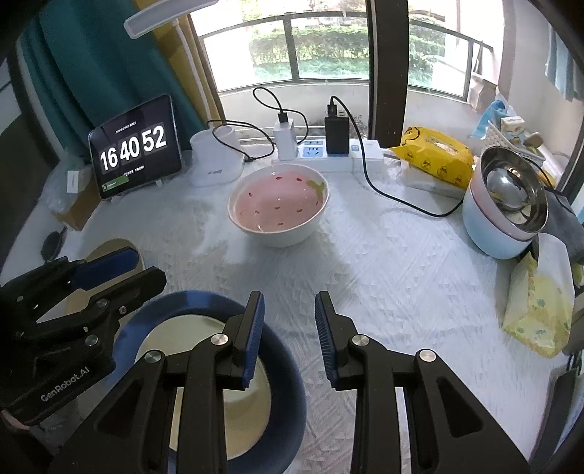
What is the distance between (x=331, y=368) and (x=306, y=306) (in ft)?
0.51

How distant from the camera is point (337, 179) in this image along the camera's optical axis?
341 mm

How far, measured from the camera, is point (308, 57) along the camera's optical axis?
1366mm

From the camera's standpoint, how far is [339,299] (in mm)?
225

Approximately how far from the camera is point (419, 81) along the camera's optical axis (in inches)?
50.81

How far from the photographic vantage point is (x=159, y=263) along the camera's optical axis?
287 millimetres

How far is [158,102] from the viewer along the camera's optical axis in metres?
0.34

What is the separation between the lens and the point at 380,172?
0.34m

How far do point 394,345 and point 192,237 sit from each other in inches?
11.61

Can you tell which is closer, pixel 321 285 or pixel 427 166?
pixel 321 285

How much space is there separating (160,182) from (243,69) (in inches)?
69.09

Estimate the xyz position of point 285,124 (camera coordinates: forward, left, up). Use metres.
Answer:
(0.320, 0.005, 0.178)

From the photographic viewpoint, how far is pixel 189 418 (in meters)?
0.04

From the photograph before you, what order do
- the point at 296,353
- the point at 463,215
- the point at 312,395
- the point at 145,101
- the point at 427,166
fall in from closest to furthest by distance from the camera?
the point at 312,395 < the point at 296,353 < the point at 463,215 < the point at 427,166 < the point at 145,101

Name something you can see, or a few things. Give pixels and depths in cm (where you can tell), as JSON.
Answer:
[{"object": "tissue pack", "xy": [540, 302]}, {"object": "yellow wipes pack", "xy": [434, 153], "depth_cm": 26.6}, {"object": "blue plate", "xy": [175, 302], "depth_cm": 16.0}, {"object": "pink bowl", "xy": [279, 208], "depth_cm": 31.1}]

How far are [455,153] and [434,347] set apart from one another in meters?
0.28

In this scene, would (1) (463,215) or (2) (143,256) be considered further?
(2) (143,256)

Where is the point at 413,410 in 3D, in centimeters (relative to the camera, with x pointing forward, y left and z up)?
(5.2, -4.3, -6.0)
